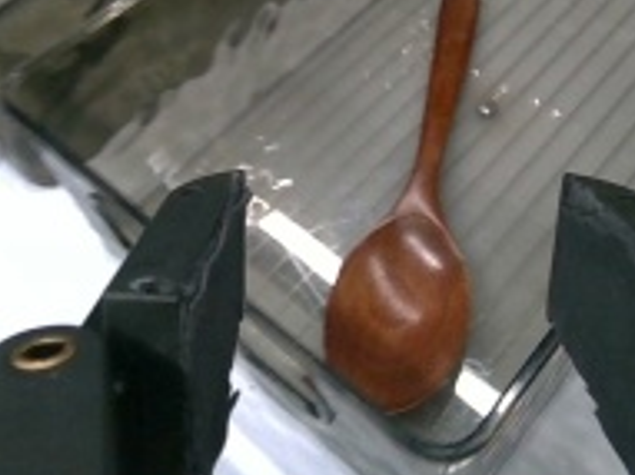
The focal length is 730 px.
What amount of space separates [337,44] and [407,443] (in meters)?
0.198

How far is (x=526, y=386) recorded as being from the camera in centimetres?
13.6

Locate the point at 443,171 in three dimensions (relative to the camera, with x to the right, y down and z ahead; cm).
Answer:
(4.5, -2.4, 25.4)

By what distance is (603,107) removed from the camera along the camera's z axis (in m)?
0.261

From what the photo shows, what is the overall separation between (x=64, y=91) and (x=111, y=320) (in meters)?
0.155

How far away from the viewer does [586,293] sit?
3.59 inches

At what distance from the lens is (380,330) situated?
0.668ft

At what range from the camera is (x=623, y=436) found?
0.273 ft

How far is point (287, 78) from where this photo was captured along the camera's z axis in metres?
0.287

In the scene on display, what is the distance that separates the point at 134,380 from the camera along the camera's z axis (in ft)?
0.242

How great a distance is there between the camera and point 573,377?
0.691 feet

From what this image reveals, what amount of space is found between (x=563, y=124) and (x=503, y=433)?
0.148 m

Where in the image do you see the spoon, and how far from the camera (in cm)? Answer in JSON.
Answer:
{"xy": [407, 287], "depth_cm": 20.9}

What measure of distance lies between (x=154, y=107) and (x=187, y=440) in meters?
0.185

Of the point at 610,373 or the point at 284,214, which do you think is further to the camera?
the point at 284,214

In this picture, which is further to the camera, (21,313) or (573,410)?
(21,313)

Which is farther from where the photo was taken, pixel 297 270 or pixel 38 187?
pixel 38 187

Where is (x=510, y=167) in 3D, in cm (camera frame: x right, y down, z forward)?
(6.8, -2.5, 25.2)
